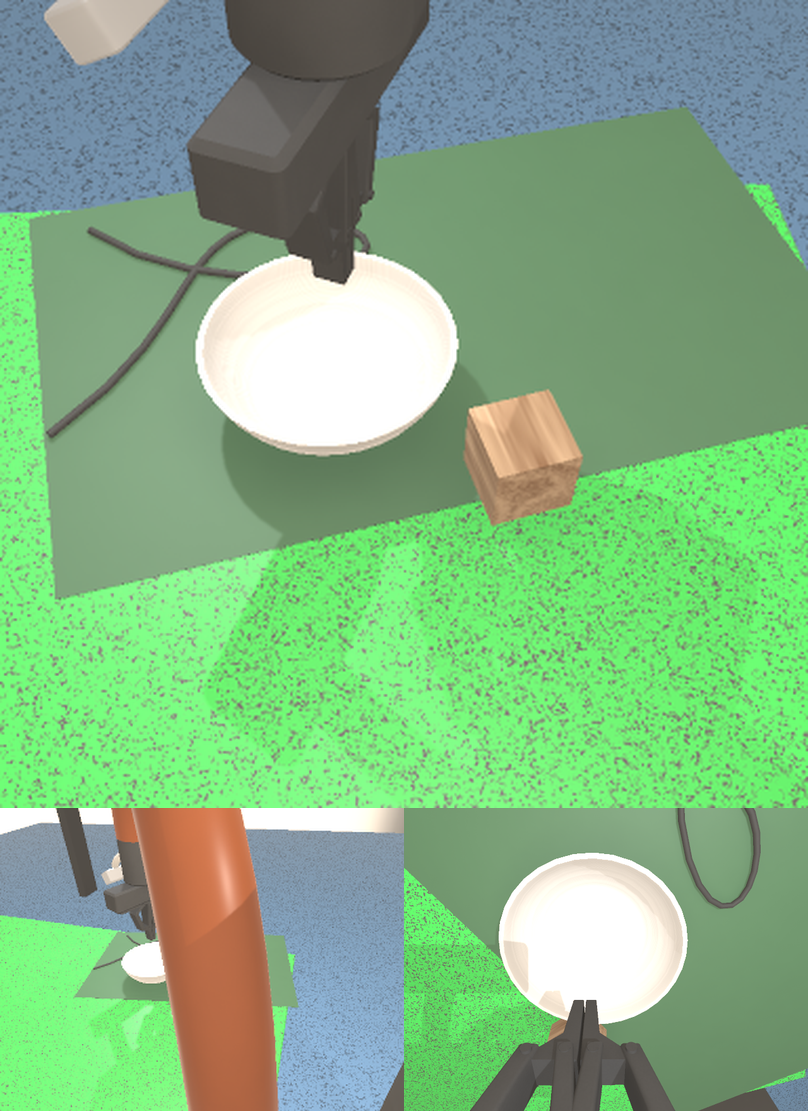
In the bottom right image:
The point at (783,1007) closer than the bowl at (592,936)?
No.
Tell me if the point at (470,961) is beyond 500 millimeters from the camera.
No.
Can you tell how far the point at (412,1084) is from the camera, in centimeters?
30.4 centimeters.
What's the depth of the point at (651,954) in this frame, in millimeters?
202 millimeters.
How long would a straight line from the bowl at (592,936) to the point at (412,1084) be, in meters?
0.309 meters.
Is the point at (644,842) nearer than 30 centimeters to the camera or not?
Yes.
